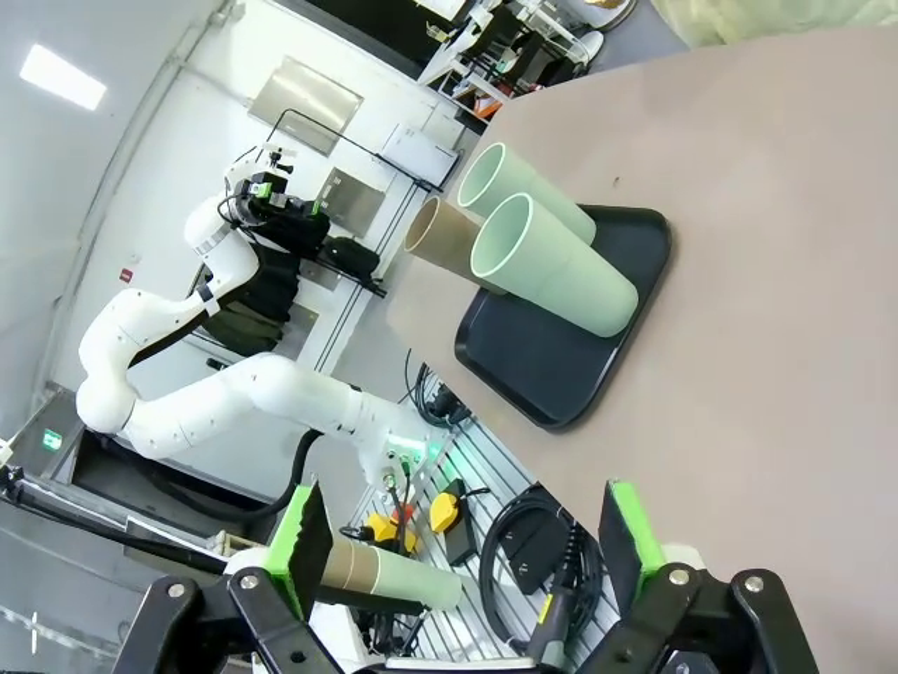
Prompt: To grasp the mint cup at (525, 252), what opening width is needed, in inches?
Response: 2.9in

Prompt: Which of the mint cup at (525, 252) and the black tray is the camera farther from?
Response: the black tray

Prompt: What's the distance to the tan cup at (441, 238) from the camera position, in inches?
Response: 24.9in

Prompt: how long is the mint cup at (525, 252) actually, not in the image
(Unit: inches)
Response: 6.8in

